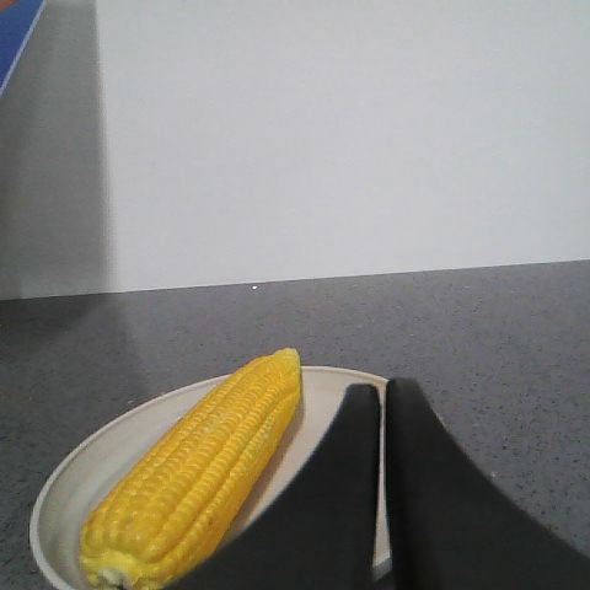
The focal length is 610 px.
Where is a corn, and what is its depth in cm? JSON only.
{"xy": [167, 515], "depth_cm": 24.1}
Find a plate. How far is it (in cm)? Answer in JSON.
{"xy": [86, 476], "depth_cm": 31.3}
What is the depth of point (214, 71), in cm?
61.3
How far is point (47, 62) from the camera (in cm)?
60.4
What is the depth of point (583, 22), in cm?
61.4
